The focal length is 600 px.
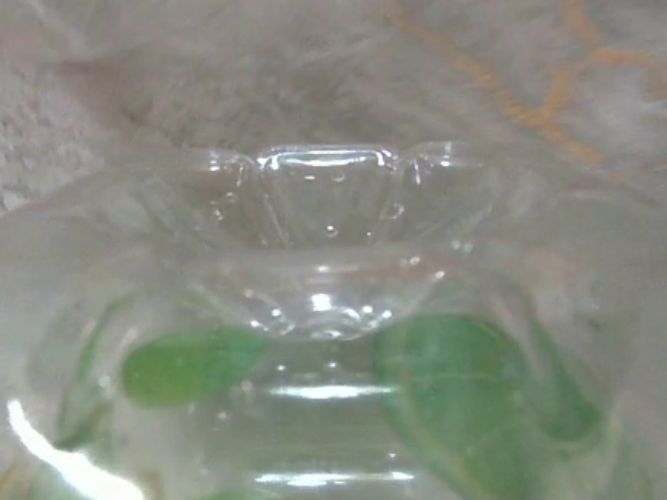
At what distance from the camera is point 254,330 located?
0.355 feet

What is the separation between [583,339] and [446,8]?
2.47 inches

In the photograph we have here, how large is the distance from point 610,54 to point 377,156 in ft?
0.133

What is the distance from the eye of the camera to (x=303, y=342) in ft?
0.357

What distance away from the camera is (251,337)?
0.355ft

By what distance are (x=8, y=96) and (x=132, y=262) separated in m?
0.034

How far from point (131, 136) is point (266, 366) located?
1.83 inches

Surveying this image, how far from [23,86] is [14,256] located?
2.9cm

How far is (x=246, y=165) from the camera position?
10.1 centimetres

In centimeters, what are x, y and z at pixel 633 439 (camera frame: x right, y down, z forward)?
(5.7, 3.6, 11.3)

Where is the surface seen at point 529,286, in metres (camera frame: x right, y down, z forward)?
(0.035, 0.007, 0.108)

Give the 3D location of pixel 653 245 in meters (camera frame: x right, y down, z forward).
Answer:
(0.056, -0.001, 0.105)

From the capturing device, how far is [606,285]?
0.352ft

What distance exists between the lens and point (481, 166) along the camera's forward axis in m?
0.102

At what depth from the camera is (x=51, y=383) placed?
110 mm

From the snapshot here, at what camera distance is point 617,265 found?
0.106 meters

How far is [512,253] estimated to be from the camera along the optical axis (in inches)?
4.20

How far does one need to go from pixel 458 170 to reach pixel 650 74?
0.034 meters
